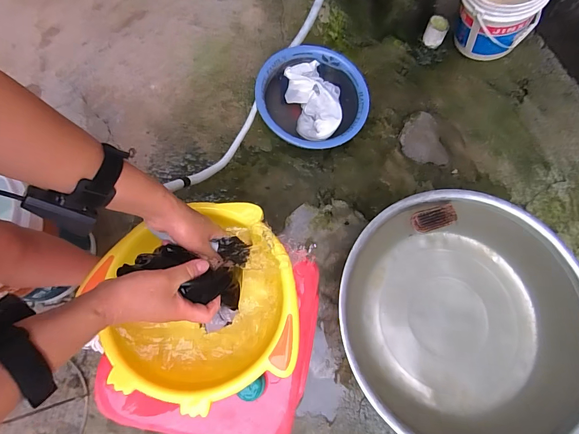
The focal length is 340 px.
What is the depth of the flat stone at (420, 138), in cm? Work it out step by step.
Endpoints: (424, 111), (424, 163)
Physical span ≈ 18.2 cm
Span in pixels = 163 − 111 = 52 px
Depth = focal length × physical span ÷ span in pixels = 340 × 18.2 ÷ 52 = 119.0 cm
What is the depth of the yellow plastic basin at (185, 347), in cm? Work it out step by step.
Endpoints: (76, 293), (296, 293)
Physical span ≈ 30.1 cm
Span in pixels = 296 − 76 = 220 px
Depth = focal length × physical span ÷ span in pixels = 340 × 30.1 ÷ 220 = 46.5 cm
